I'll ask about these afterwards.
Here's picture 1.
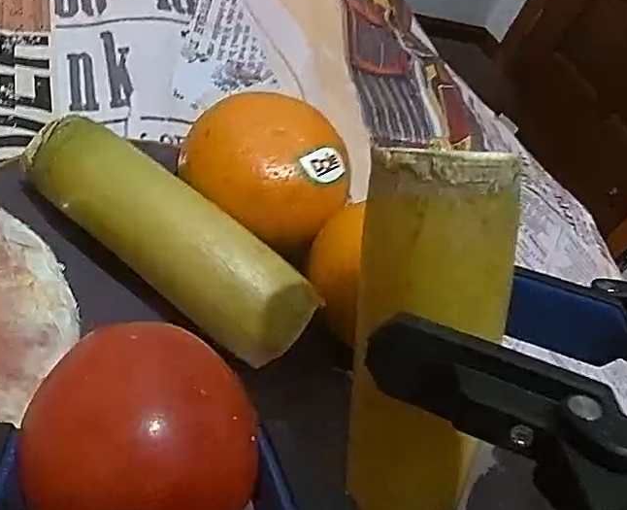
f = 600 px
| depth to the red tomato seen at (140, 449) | 4 inches |
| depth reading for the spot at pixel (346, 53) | 14 inches |
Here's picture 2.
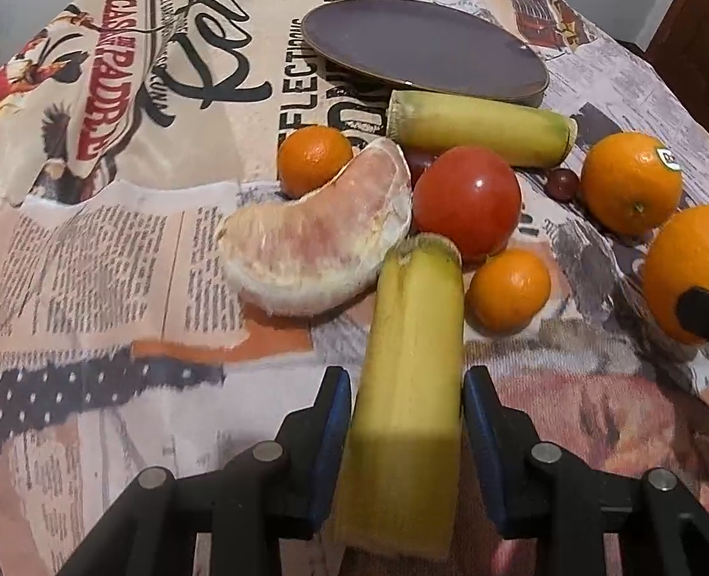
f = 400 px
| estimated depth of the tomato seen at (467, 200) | 6 inches |
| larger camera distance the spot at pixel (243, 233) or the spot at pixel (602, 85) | the spot at pixel (602, 85) |
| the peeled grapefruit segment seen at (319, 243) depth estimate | 6 inches |
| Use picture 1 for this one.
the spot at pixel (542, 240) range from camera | 13 inches |
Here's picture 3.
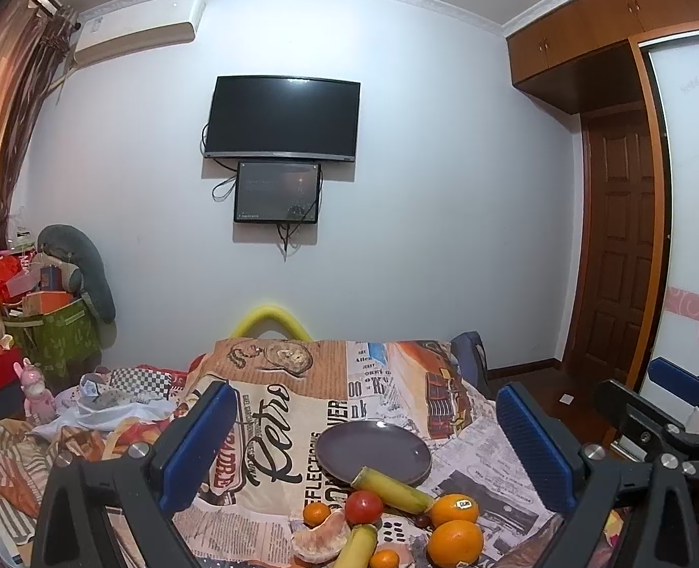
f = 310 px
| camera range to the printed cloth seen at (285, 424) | 21 inches |
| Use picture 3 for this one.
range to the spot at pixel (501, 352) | 74 inches |
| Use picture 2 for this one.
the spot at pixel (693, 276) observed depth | 4 inches |
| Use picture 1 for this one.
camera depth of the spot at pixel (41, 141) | 7 inches |
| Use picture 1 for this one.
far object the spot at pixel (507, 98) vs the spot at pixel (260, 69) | the spot at pixel (507, 98) |
